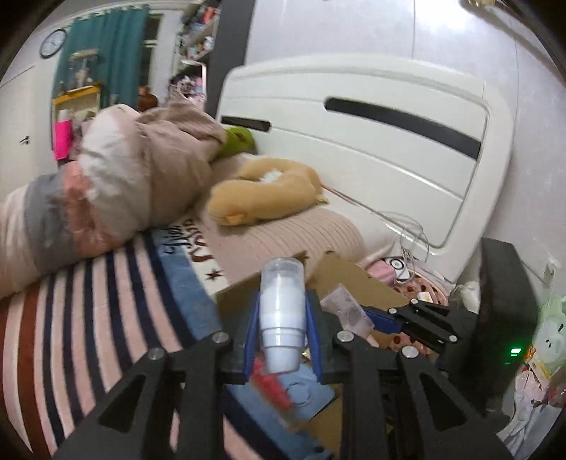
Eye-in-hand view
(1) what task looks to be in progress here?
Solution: An item is being moved into or out of an open box beside the bed.
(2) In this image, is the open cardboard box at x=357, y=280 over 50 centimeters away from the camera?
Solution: Nope.
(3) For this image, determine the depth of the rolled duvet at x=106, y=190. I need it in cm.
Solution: 36.7 centimeters.
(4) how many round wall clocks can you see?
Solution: one
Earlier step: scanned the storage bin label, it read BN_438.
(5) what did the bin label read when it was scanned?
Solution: BN_438
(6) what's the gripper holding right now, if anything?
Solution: a clear and white cylindrical container
